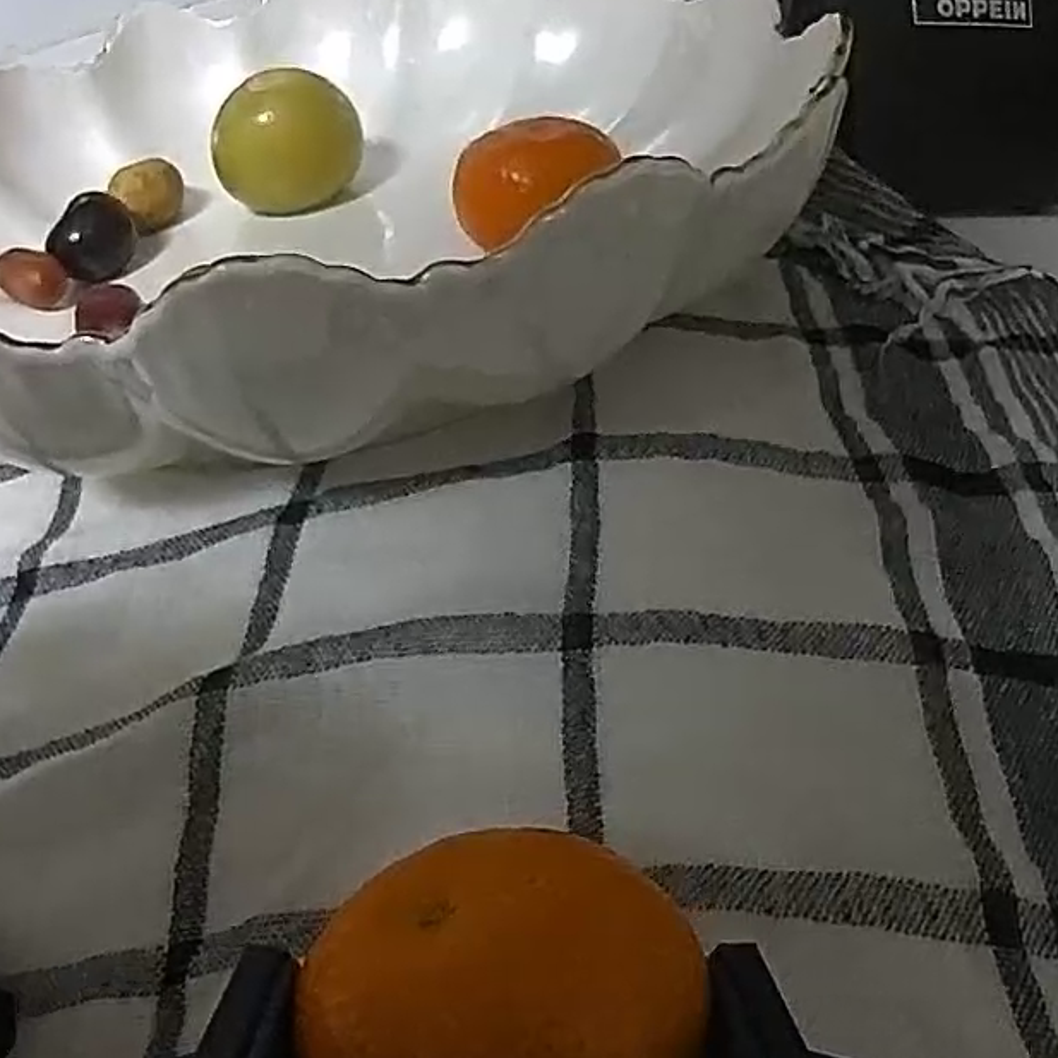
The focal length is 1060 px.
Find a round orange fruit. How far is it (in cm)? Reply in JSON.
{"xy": [498, 1009], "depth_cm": 9.8}
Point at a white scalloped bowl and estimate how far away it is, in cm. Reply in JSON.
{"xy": [335, 328], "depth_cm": 15.5}
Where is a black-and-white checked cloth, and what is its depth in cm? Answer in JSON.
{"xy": [849, 607], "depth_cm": 17.8}
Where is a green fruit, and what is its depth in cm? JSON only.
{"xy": [288, 127], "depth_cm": 28.0}
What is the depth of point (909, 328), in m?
0.23
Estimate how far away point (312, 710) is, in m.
0.18
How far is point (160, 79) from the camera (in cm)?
32.2
